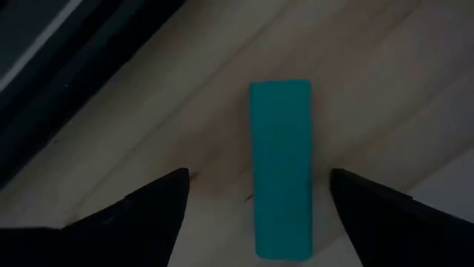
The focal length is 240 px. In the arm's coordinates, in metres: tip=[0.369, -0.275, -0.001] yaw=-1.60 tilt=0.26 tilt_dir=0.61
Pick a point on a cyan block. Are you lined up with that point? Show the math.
Cyan block: pixel (280, 167)
Going straight down, the gripper lands at: (262, 175)
Gap right in the picture: about 0.008 m
Gap up in the picture: about 0.006 m
Picture right, in the arm's axes = (cos(yaw), sin(yaw)) = (cos(-1.60), sin(-1.60)) = (-0.029, -1.000)
Picture up, in the arm's axes = (-sin(yaw), cos(yaw)) = (1.000, -0.029)
Move = gap right * picture right + gap up * picture up = 0.008 * (-0.029, -1.000) + 0.006 * (1.000, -0.029) = (0.006, -0.008) m
Target = tip + move = (0.369, -0.275) + (0.006, -0.008) = (0.375, -0.283) m
Length of the move = sqrt(0.006^2 + (-0.008)^2) = 0.010 m
Lined up (within 0.02 m)? 0.010 < 0.02, so yes
